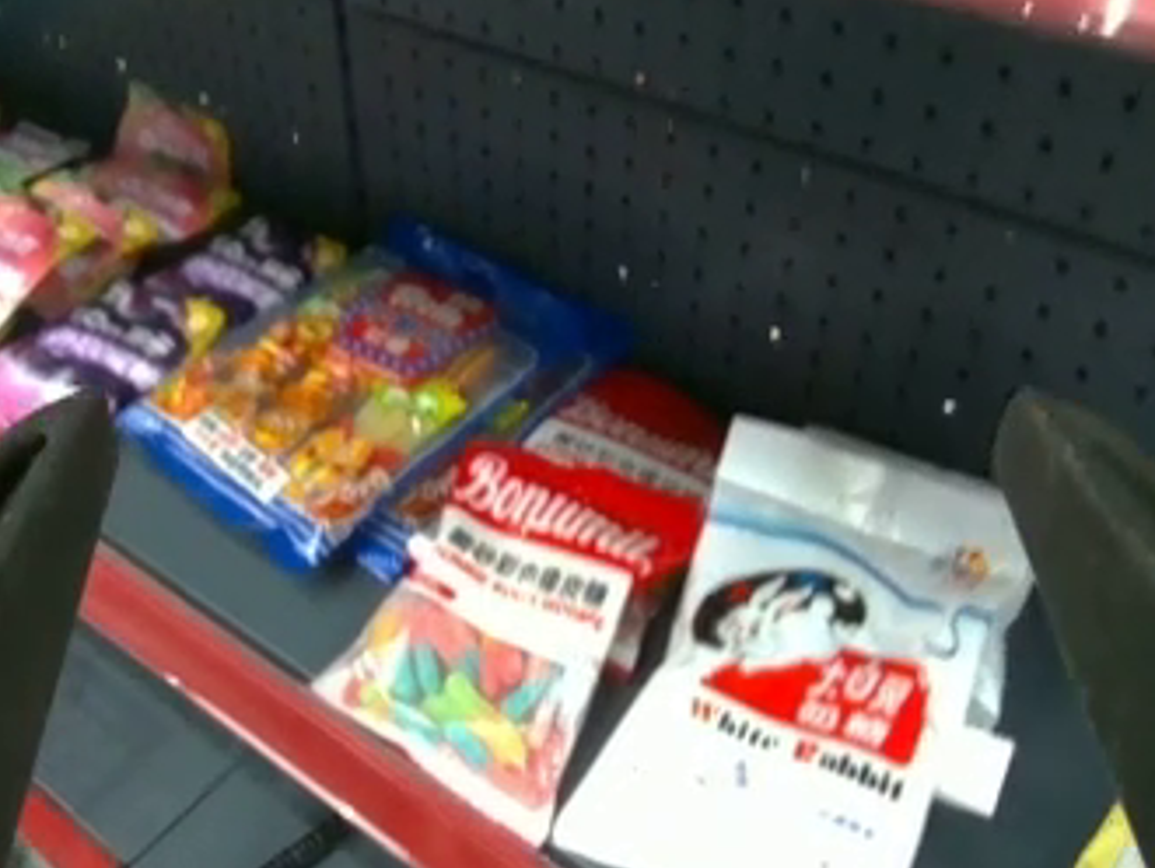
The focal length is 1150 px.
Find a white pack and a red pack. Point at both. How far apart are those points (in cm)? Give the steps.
White pack: at (750, 799), depth ≈ 45.3 cm
Red pack: at (554, 544), depth ≈ 52.6 cm
Offset in the image plane ≈ 12.0 cm
Depth offset = 52.6 - 45.3 = 7.3 cm
Total distance = √(offset in the image plane² + depth offset²) = √(12.0² + 7.3²) = 14.0 cm
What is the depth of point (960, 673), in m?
0.47
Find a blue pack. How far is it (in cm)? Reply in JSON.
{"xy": [299, 428], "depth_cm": 60.6}
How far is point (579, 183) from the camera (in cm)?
63.9
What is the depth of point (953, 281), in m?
0.53
